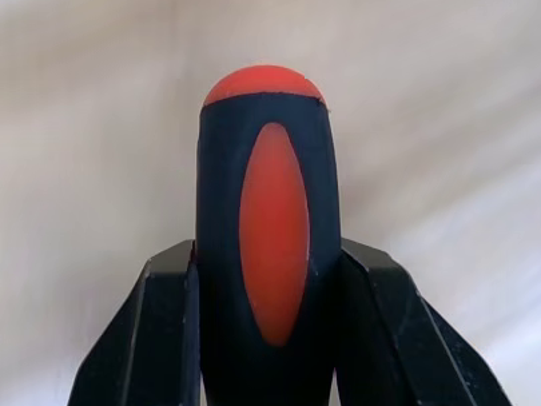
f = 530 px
Q1. Estimate depth: the spot at pixel (223, 209). Answer in a sentence.
A1. Along the camera's viewing axis, the spot at pixel (223, 209) is 8.3 cm out.

Q2. For this image, determine the depth of the spot at pixel (43, 140). Answer in a sentence.
A2. From the viewpoint of this photo, the spot at pixel (43, 140) is 13.8 cm away.

Q3. So how far away from us is the spot at pixel (434, 227) in this picture? Answer in a sentence.
A3. Seen from the camera, the spot at pixel (434, 227) lies at a depth of 15.0 cm.

Q4. How far does the camera sit from the spot at pixel (466, 357)? Answer in a sentence.
A4. From the lens, the spot at pixel (466, 357) is about 6.8 cm away.

Q5. is the spot at pixel (303, 269) further away than 17 cm from cam
A5. nope

Q6. depth of the spot at pixel (82, 68)
Answer in a sentence.
A6. From the look of it, the spot at pixel (82, 68) is 14.4 cm from the camera.

Q7. From where this photo was taken, how far away is the spot at pixel (400, 365)? Answer in a sentence.
A7. Along the camera's viewing axis, the spot at pixel (400, 365) is 6.5 cm out.

